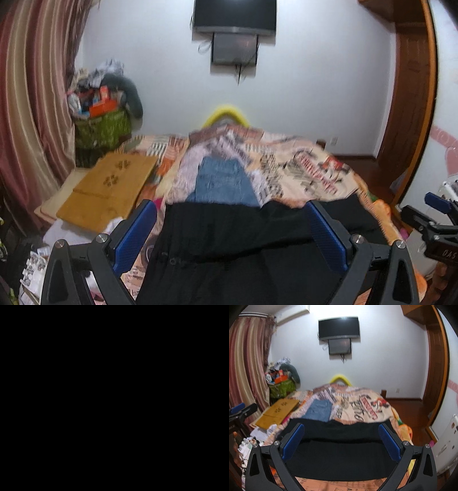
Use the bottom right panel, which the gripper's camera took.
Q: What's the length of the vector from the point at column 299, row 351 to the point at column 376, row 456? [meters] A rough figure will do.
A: Just about 1.96 m.
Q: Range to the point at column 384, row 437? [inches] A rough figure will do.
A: 4 in, roughly.
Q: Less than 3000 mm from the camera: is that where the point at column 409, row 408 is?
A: Yes.
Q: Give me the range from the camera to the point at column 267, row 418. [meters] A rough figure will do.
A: 0.60 m from the camera.
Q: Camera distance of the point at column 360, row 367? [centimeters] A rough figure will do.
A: 153 cm.
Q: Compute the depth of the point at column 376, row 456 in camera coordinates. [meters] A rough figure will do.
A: I'd say 0.27 m.
